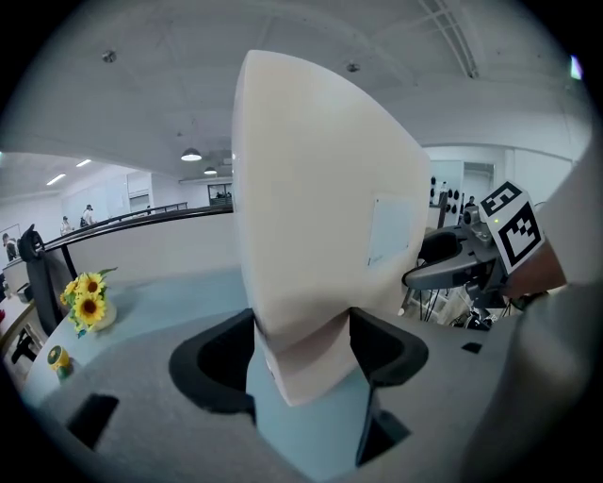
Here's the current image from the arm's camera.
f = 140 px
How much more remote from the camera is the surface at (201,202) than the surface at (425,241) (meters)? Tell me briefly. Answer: 5.45m more distance.
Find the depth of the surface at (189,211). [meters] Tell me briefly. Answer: Looks like 0.49m.
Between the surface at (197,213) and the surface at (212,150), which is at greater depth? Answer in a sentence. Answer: The farther one is the surface at (212,150).
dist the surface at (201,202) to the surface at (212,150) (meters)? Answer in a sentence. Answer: I get 2.45m.
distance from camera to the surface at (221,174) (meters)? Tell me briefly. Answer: About 5.59m from the camera.
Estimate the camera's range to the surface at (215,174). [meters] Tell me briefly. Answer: Around 5.44m.
